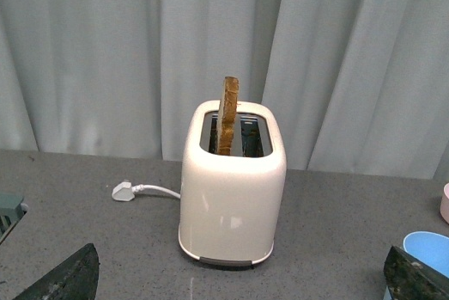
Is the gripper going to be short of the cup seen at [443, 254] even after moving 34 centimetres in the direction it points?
no

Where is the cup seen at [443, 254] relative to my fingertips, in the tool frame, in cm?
28.0 centimetres to the right, 20.5 centimetres down, 24.4 centimetres forward

